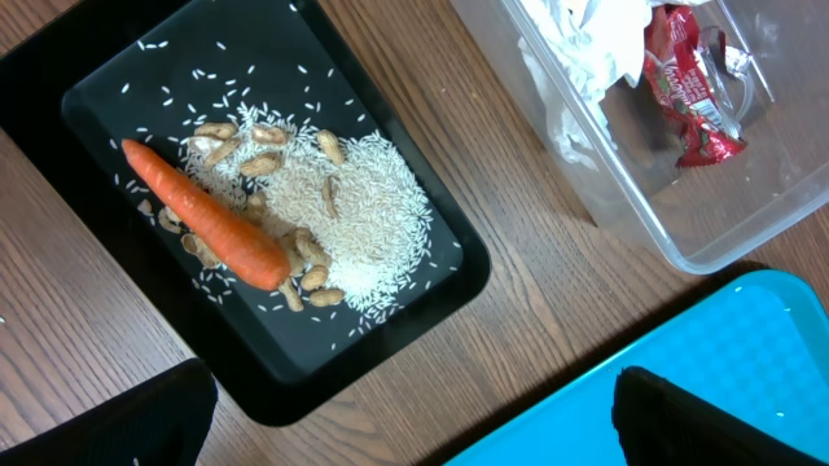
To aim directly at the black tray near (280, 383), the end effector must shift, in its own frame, down.
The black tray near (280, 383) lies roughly 0.246 metres from the fingertips.
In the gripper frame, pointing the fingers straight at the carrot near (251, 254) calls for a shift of 0.103 metres left and 0.054 metres down.
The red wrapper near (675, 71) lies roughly 0.260 metres from the fingertips.
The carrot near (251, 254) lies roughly 0.197 metres from the fingertips.
